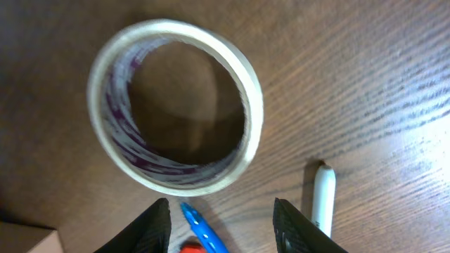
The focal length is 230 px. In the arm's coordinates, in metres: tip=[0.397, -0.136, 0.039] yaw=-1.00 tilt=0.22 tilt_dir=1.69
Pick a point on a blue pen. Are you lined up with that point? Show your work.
Blue pen: pixel (195, 221)
Spot straight below the gripper: (232, 178)
Error right in the image ≈ -0.029 m
Error up in the image ≈ -0.050 m
Image right, in the arm's axes = (cos(yaw), sin(yaw)) = (cos(-1.00), sin(-1.00)) = (0.540, -0.841)
Image up, in the arm's axes = (-sin(yaw), cos(yaw)) = (0.841, 0.540)
Move = error right × image right + error up × image up = -0.029 × (0.540, -0.841) + (-0.050) × (0.841, 0.540) = (-0.058, -0.003) m
New position = tip + move = (0.397, -0.136) + (-0.058, -0.003) = (0.339, -0.139) m
Distance to move = √((-0.058)² + (-0.003)²) = 0.058 m
Lined up (within 0.02 m)? 0.058 ≥ 0.02, so no
